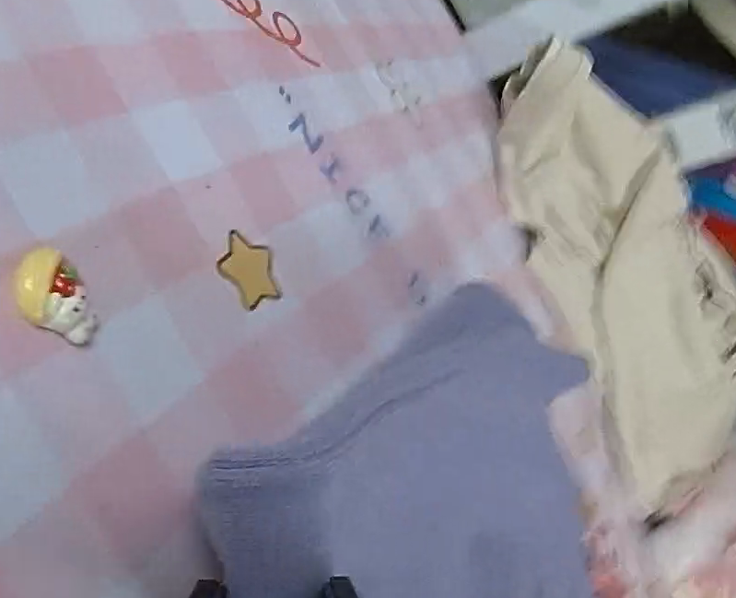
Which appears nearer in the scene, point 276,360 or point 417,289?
point 276,360

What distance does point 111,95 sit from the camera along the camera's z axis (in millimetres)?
187

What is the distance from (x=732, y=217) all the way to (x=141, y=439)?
530 mm

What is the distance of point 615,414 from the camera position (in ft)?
1.530

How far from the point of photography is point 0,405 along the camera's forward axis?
0.422ft

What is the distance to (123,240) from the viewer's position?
173mm

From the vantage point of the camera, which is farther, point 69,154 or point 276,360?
point 276,360

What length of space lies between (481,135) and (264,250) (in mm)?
264

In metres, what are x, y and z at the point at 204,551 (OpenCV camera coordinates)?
(-0.040, 0.062, 0.159)

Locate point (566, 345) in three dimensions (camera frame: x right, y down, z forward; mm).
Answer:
(132, 27, 444)

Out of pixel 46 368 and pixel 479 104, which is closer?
pixel 46 368

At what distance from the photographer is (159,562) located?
0.482 ft

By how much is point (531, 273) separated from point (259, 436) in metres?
0.280

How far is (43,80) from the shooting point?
16.7cm

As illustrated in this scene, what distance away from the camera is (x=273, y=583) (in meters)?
0.141

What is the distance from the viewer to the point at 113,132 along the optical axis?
182 millimetres

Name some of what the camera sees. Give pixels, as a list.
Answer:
- sweater [396,477]

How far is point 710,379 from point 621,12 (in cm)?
28.0
